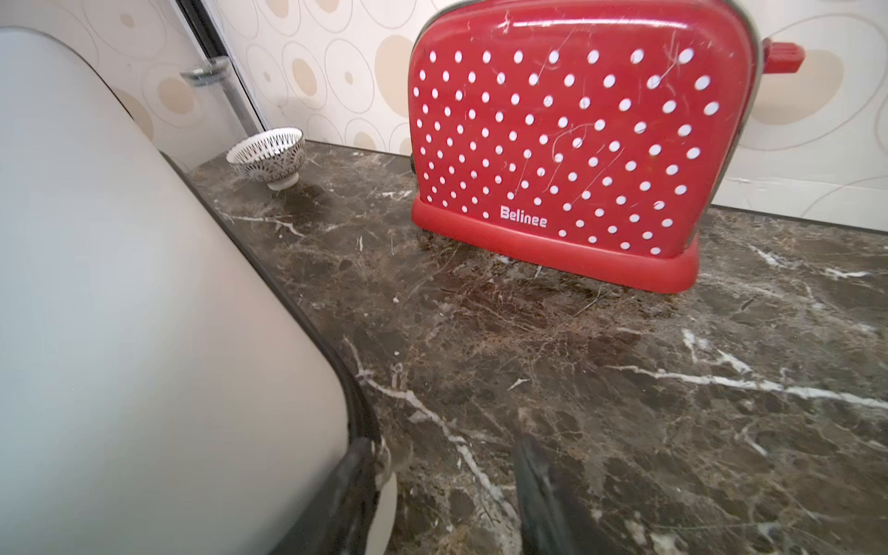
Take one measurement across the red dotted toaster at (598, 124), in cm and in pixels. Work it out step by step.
True span ≈ 23.7 cm
Edge pixels: (408, 78), (729, 156)
Span in the image = √((729 − 408)² + (156 − 78)²) = 330 px
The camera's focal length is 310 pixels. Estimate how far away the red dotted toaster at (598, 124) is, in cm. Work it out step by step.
Depth = focal length × true span / span in the image = 310 × 23.7 / 330 = 22.3 cm
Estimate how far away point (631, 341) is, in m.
0.244
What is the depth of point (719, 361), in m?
0.224
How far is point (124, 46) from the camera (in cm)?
53.0
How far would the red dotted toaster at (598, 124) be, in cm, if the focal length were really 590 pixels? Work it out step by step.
Depth = focal length × true span / span in the image = 590 × 23.7 / 330 = 42.4 cm
